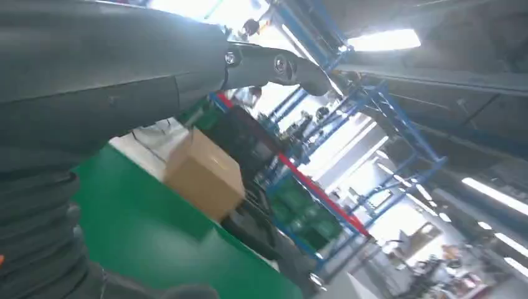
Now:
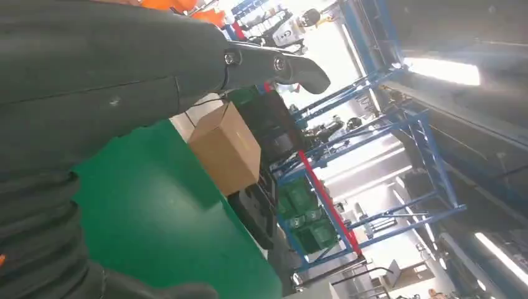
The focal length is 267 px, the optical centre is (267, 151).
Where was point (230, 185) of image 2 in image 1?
[219, 209]
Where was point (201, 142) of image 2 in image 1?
[176, 176]
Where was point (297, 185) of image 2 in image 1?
[287, 188]
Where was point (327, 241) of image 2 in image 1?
[332, 232]
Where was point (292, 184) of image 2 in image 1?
[282, 189]
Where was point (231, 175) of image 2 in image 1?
[217, 199]
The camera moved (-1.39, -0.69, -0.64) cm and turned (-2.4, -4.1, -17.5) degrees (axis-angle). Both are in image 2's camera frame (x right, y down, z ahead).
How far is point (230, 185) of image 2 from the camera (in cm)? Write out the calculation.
In image 1: (219, 209)
Lens distortion: small
Corrected for the turn = (219, 209) rotated by (2.4, 4.1, 17.5) degrees = (225, 183)
Shift in x = 225 − 230 = -5 px, too small to triangulate
Depth ≈ 77.2 cm
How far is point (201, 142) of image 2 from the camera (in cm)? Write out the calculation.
In image 1: (176, 176)
Lens distortion: small
Corrected for the turn = (176, 176) rotated by (2.4, 4.1, 17.5) degrees = (195, 140)
Shift in x = 195 − 201 = -6 px, too small to triangulate
Depth ≈ 72.2 cm
